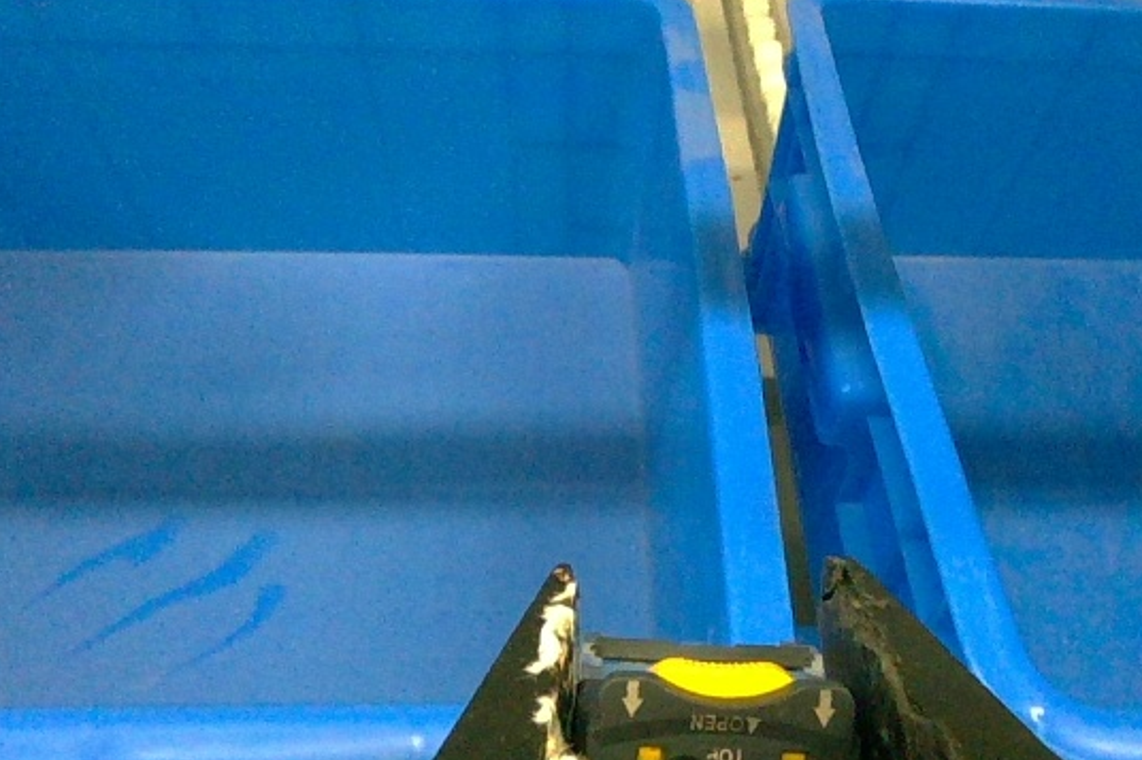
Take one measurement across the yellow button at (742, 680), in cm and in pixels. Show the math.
Actual size ≈ 1.3 cm
Edges: (658, 676), (790, 683)
Apparent size = √((790 − 658)² + (683 − 676)²) = 132 px
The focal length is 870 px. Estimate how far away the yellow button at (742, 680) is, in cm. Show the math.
Depth = focal length × actual size ÷ apparent size = 870 × 1.3 ÷ 132 = 8.6 cm
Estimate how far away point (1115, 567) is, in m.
0.400
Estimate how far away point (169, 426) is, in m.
0.414
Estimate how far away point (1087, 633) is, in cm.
37.9
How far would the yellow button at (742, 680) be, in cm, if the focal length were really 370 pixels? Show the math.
Depth = focal length × actual size ÷ apparent size = 370 × 1.3 ÷ 132 = 3.6 cm
